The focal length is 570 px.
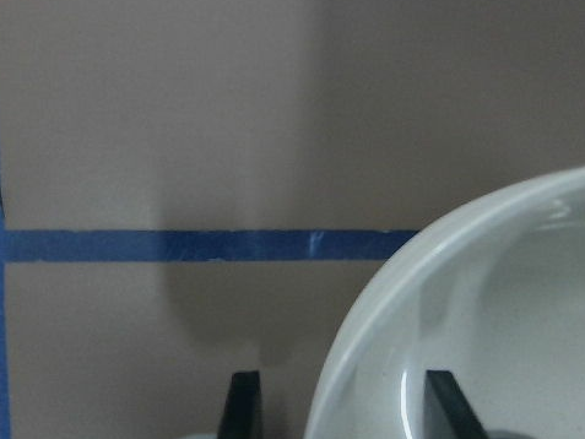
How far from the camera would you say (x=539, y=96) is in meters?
0.178

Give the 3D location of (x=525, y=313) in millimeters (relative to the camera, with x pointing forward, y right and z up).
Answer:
(183, 75, -30)

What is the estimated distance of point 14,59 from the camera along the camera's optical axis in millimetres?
165

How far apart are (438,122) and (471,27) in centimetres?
3.0

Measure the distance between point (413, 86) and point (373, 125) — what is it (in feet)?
0.057

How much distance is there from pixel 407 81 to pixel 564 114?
0.171 ft

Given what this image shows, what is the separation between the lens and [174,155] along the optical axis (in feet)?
0.568

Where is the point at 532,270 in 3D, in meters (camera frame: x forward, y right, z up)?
(0.179, 0.075, -0.016)

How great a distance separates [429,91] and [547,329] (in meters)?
0.086

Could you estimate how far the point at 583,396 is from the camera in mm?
189

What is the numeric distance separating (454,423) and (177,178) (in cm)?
10.3

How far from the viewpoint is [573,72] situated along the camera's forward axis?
17.7 cm

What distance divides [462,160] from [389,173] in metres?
0.024

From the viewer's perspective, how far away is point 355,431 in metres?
0.173

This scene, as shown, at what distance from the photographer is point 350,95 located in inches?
6.84

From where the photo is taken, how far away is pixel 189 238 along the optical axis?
0.584 ft

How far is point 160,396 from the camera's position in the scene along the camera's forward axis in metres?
0.187

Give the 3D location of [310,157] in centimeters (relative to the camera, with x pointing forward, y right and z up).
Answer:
(17.6, 0.6, 1.9)
